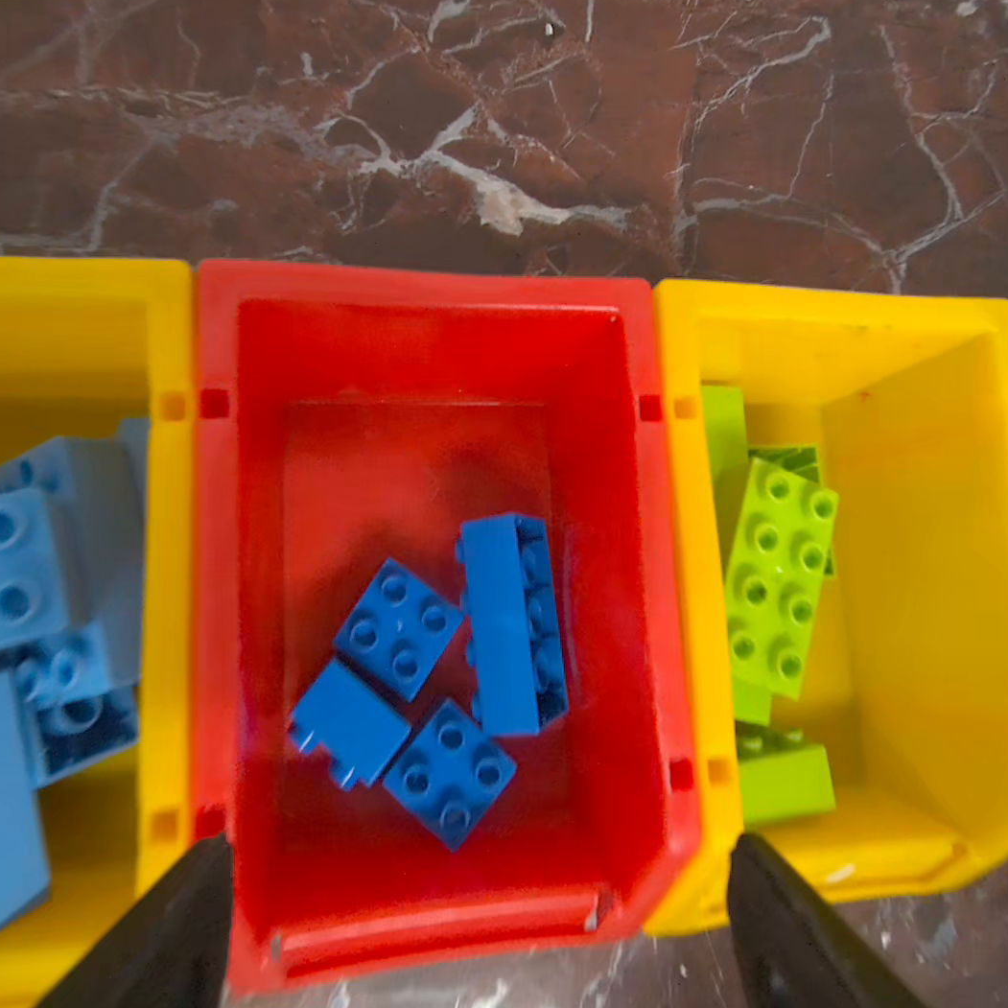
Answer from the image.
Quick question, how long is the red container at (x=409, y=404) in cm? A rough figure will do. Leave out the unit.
18
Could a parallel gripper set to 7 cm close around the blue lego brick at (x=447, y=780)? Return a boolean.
True
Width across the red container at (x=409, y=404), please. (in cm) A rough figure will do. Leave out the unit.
12
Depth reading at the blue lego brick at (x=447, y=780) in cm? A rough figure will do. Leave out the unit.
21
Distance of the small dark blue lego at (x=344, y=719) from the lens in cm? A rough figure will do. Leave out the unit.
19
